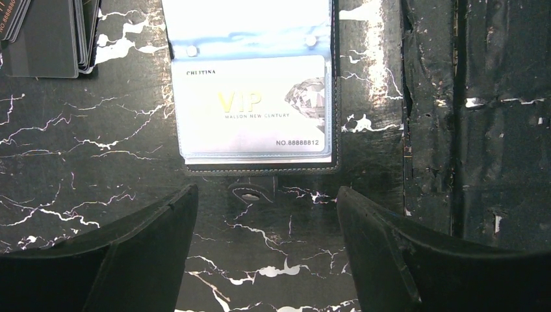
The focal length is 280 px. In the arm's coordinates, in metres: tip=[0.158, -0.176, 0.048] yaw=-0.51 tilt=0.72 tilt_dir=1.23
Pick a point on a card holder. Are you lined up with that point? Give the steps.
Card holder: pixel (257, 86)
Where the gripper would land if lowered vertically: (274, 176)
Offset right in the picture ≈ -0.008 m
Offset up in the picture ≈ 0.056 m
Picture right, in the arm's axes = (cos(yaw), sin(yaw)) = (cos(-0.51), sin(-0.51)) = (0.873, -0.488)
Picture up, in the arm's axes = (-sin(yaw), cos(yaw)) = (0.488, 0.873)
Move = offset right × picture right + offset up × picture up = -0.008 × (0.873, -0.488) + 0.056 × (0.488, 0.873) = (0.020, 0.053) m
Target = tip + move = (0.158, -0.176) + (0.020, 0.053) = (0.178, -0.123) m
Length of the move = √(0.020² + 0.053²) = 0.057 m
Lined up (within 0.02 m)? 0.057 ≥ 0.02, so no
